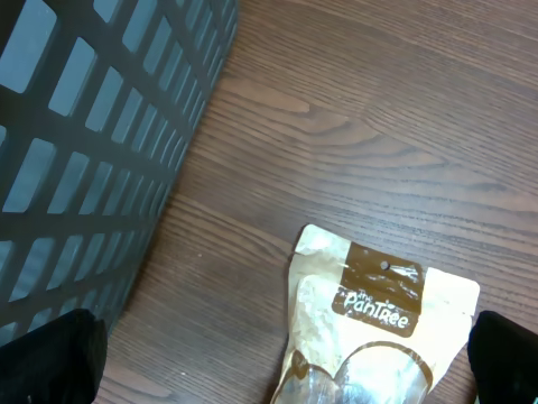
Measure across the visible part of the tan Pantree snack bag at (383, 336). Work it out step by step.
Physical size ≈ 14.2 cm
Opposite edges: (290, 313), (455, 355)
Size in the image = √((455 - 290)² + (355 - 313)²) = 170 px
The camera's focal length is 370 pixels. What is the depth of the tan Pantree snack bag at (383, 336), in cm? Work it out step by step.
Depth = focal length · physical size / size in the image = 370 · 14.2 / 170 = 30.9 cm
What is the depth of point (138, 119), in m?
0.201
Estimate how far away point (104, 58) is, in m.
0.148
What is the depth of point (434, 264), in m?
0.317
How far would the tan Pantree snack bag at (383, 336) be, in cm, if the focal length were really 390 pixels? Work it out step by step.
Depth = focal length · physical size / size in the image = 390 · 14.2 / 170 = 32.6 cm
